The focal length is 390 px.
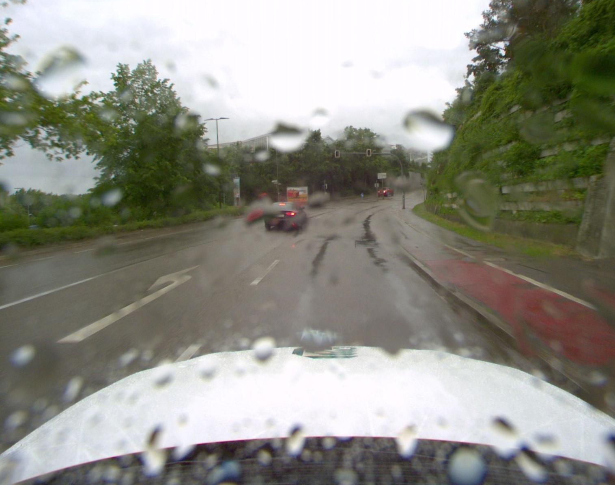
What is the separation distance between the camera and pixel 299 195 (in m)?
68.9

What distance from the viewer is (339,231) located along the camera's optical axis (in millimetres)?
18723

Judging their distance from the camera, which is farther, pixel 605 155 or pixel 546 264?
pixel 605 155

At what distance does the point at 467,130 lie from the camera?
21615 mm

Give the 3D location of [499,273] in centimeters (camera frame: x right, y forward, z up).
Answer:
(345, 708, -53)

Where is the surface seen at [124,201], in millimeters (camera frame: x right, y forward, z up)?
(-10260, 22346, 2346)

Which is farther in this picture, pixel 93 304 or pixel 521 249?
pixel 521 249

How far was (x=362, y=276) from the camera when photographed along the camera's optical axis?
7.85 meters

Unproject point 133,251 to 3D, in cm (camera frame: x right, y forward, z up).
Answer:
(-525, 1216, -23)

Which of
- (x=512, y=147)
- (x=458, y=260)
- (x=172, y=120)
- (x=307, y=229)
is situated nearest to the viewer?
(x=458, y=260)

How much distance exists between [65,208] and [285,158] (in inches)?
2131

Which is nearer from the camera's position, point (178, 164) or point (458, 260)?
point (458, 260)

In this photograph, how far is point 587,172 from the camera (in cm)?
924

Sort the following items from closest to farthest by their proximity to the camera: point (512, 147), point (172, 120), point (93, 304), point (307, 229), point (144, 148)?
1. point (93, 304)
2. point (512, 147)
3. point (307, 229)
4. point (172, 120)
5. point (144, 148)

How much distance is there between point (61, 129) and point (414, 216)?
20.8 meters

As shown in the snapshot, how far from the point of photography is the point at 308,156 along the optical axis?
66.8 m

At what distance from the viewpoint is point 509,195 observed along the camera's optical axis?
13533 mm

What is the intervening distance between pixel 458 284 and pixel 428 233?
904 centimetres

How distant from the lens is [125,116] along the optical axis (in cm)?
2268

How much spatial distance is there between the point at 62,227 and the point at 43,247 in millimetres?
1468

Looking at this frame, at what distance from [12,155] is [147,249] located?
6.41 m

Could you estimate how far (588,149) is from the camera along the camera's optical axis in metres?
9.59

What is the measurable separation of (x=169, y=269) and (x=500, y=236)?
10023 mm
